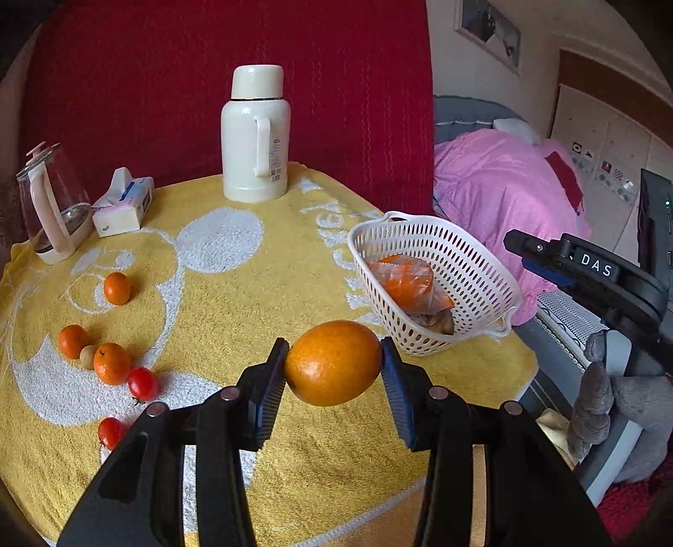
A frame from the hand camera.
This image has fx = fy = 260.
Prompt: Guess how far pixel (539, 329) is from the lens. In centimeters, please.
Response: 83

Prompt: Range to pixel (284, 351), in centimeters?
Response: 11

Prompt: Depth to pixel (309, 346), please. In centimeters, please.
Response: 10

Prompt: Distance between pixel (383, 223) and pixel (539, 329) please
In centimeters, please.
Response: 103

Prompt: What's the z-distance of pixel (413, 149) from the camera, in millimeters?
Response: 1007

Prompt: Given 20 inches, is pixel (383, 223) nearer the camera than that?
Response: yes

